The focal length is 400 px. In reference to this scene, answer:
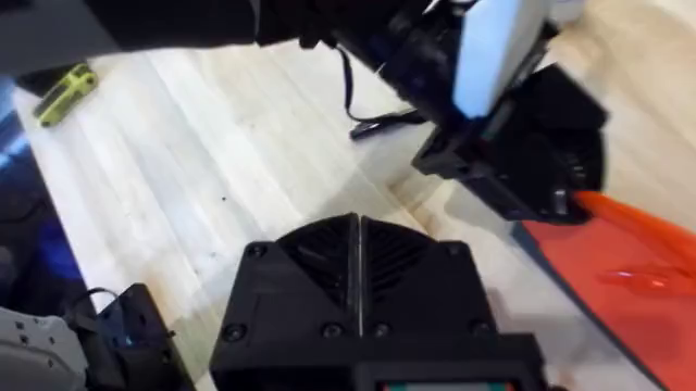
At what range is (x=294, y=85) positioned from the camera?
492mm

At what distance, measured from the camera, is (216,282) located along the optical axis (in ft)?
1.463

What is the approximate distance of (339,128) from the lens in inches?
17.97

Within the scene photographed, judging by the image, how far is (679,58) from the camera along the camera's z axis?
0.373 metres

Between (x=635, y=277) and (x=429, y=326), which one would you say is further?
(x=635, y=277)

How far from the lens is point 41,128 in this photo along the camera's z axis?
60.5 centimetres

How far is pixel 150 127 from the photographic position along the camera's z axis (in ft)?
1.777

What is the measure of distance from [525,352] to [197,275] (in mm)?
425

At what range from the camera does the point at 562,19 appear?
0.410 m

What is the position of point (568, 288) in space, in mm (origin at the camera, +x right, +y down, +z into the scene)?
(186, 85, 344)

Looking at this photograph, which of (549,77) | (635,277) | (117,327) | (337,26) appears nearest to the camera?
(337,26)

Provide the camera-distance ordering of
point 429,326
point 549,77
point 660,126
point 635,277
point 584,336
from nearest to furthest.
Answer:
point 429,326
point 549,77
point 635,277
point 584,336
point 660,126

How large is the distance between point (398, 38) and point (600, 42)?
297 millimetres

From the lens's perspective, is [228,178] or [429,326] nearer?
[429,326]

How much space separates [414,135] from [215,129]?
256 millimetres

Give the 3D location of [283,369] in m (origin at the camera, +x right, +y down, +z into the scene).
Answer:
(-0.017, 0.043, 0.096)

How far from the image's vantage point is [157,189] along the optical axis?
50.8cm

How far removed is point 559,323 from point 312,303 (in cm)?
30.1

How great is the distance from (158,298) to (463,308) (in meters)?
0.438

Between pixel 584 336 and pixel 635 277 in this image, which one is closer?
pixel 635 277

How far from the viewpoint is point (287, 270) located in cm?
13.7

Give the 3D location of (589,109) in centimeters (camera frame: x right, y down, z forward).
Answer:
(14.7, -5.0, 24.7)

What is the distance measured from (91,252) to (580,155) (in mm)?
553
